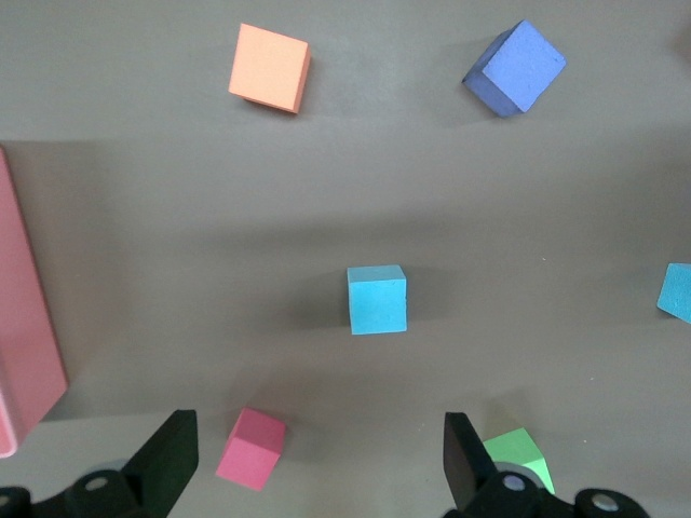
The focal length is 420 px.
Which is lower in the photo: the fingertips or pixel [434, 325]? the fingertips
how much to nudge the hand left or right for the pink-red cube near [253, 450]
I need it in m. 0.102 m to the left
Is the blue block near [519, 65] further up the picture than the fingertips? yes
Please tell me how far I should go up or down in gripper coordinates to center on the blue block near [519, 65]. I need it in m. 0.226 m up
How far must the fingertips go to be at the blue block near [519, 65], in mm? 371 mm
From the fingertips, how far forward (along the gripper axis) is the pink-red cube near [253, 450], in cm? 30.5 cm
